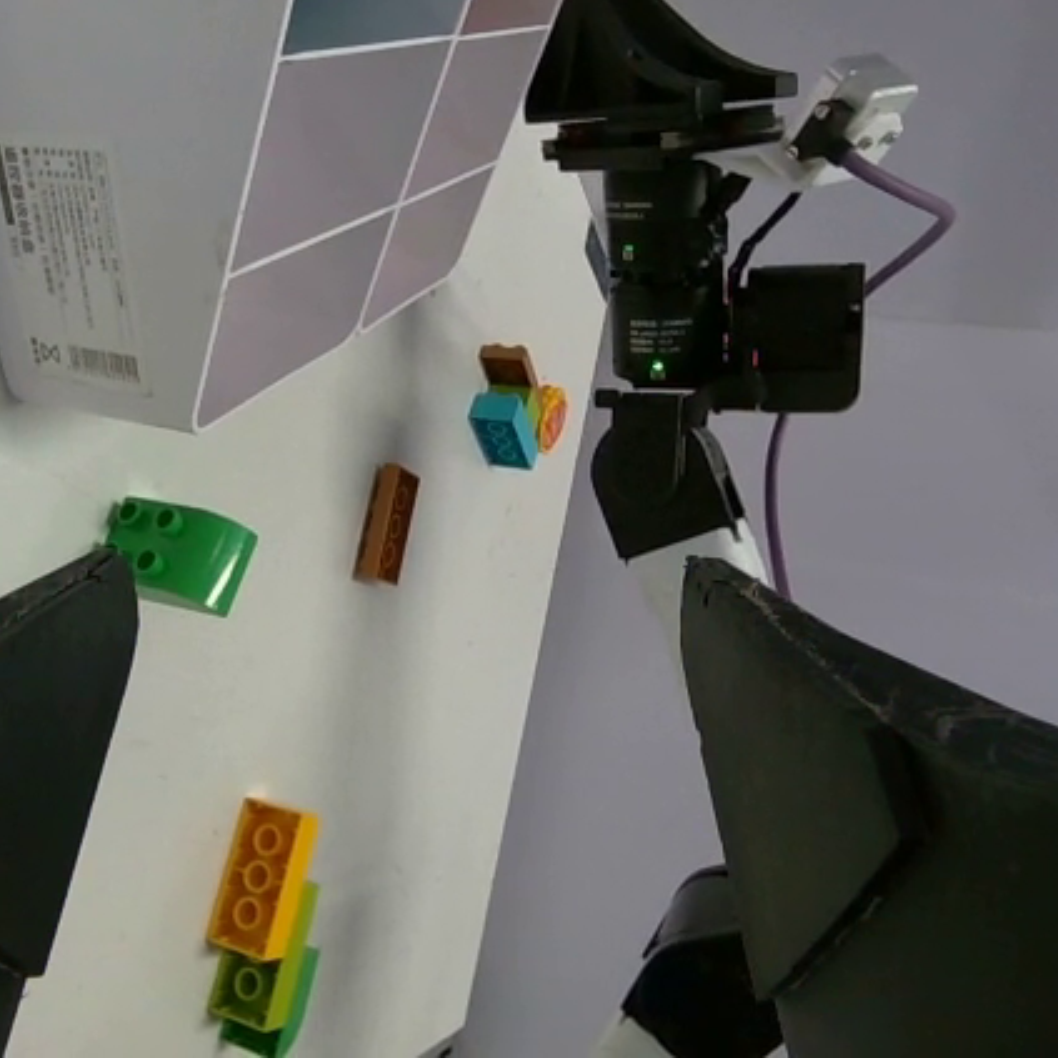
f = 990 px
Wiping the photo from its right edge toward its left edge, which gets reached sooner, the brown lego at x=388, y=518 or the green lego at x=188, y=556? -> The brown lego
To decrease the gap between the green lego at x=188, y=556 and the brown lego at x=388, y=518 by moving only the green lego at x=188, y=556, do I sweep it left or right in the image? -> Right
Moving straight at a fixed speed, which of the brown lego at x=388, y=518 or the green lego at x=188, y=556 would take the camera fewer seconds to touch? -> The green lego
